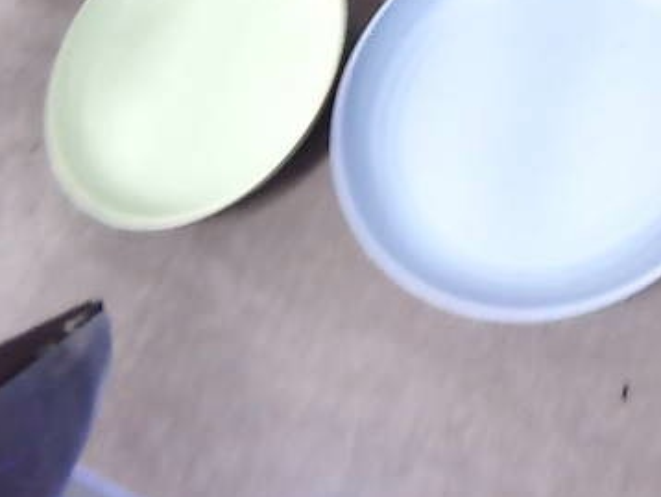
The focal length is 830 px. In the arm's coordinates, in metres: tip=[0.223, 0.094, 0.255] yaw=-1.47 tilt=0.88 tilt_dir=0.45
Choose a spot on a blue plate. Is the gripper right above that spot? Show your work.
Blue plate: pixel (551, 111)
Going straight down, the gripper lands at: (641, 487)
Offset right in the image ≈ -0.023 m
Offset up in the image ≈ 0.167 m
Image right, in the arm's axes = (cos(yaw), sin(yaw)) = (cos(-1.47), sin(-1.47)) = (0.101, -0.995)
Image up, in the arm's axes = (-sin(yaw), cos(yaw)) = (0.995, 0.101)
Move = offset right · image right + offset up · image up = -0.023 · (0.101, -0.995) + 0.167 · (0.995, 0.101) = (0.164, 0.040) m
Goal = tip + move = (0.223, 0.094) + (0.164, 0.040) = (0.387, 0.134) m
Distance to move = √(0.164² + 0.040²) = 0.169 m
Lined up (within 0.02 m)? 0.169 ≥ 0.02, so no
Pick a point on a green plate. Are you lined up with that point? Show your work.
Green plate: pixel (198, 63)
Going straight down, the gripper lands at: (641, 487)
Offset right in the image ≈ -0.233 m
Offset up in the image ≈ 0.239 m
Image right, in the arm's axes = (cos(yaw), sin(yaw)) = (cos(-1.47), sin(-1.47)) = (0.101, -0.995)
Image up, in the arm's axes = (-sin(yaw), cos(yaw)) = (0.995, 0.101)
Move = offset right · image right + offset up · image up = -0.233 · (0.101, -0.995) + 0.239 · (0.995, 0.101) = (0.214, 0.256) m
Goal = tip + move = (0.223, 0.094) + (0.214, 0.256) = (0.437, 0.350) m
Distance to move = √(0.214² + 0.256²) = 0.334 m
Lined up (within 0.02 m)? 0.334 ≥ 0.02, so no
